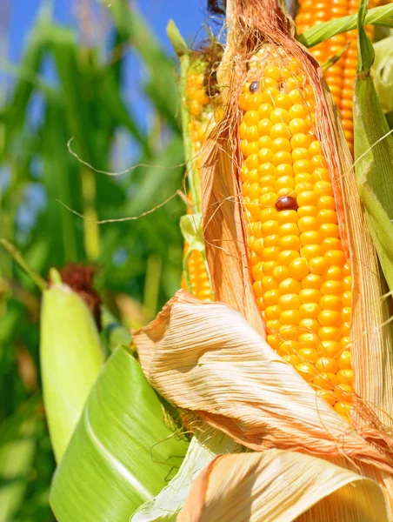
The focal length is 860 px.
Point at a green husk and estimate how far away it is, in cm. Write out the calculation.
Position in the image: (66, 360)
Edge pixels: (59, 461), (68, 287)
Size in the image = sqrt((68 - 59)^2 + (461 - 287)^2) = 174 px
True size ≈ 11.9 cm
Depth = focal length * true size / size in the image = 860 * 11.9 / 174 = 58.8 cm
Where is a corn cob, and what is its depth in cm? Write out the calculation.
Position in the image: (294, 228)
Edge pixels: (265, 45), (341, 413)
Size in the image = sqrt((341 - 265)^2 + (413 - 45)^2) = 376 px
True size ≈ 18.4 cm
Depth = focal length * true size / size in the image = 860 * 18.4 / 376 = 42.1 cm
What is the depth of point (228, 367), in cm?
40.7
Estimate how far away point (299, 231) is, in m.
0.42
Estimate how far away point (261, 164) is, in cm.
43.4
